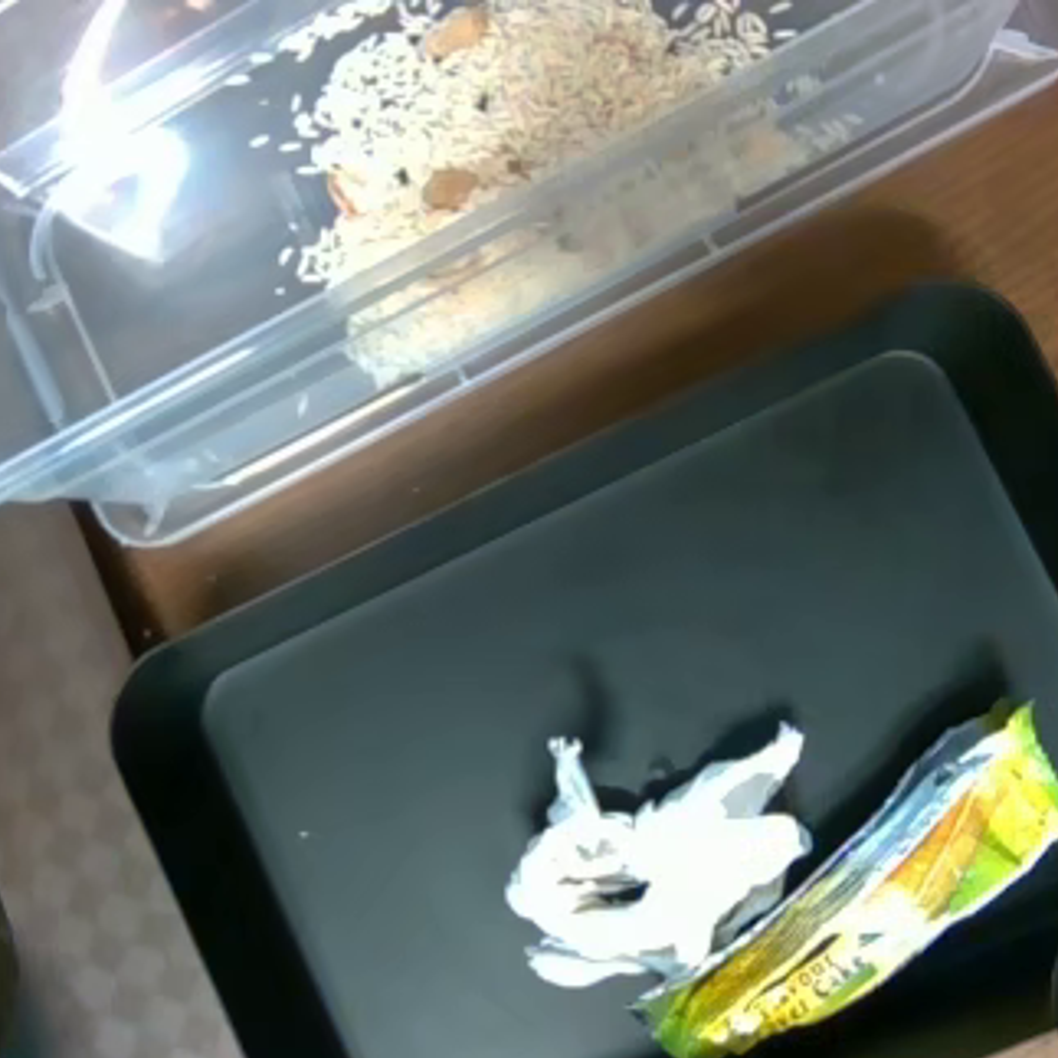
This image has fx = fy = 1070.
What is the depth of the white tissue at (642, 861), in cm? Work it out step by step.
Actual size ≈ 8.4 cm
Endpoints: (517, 870), (811, 849)
Apparent size = √((811 - 517)² + (870 - 849)²) = 295 px
Distance = focal length · actual size / apparent size = 1070 · 8.4 / 295 = 30.5 cm
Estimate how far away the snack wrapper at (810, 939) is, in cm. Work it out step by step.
Actual size ≈ 13.3 cm
Endpoints: (665, 1052), (1046, 758)
Apparent size = √((1046 - 665)² + (1052 - 758)²) = 481 px
Distance = focal length · actual size / apparent size = 1070 · 13.3 / 481 = 29.6 cm
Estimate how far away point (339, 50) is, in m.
0.324
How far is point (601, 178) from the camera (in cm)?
26.0
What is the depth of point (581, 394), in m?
0.323
